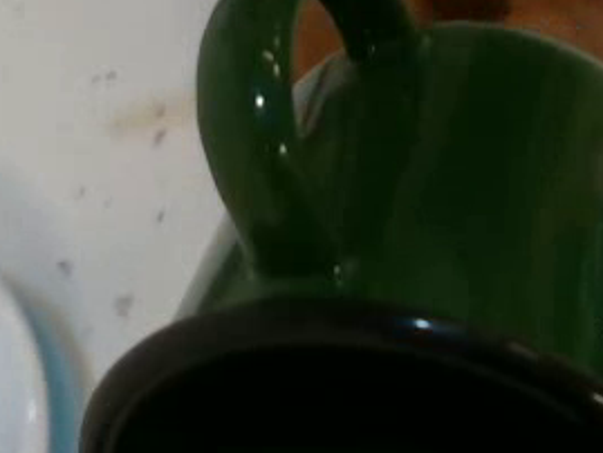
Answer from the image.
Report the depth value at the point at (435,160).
169 mm

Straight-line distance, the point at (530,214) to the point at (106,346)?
343 mm

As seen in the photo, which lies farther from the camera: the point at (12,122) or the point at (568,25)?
the point at (12,122)

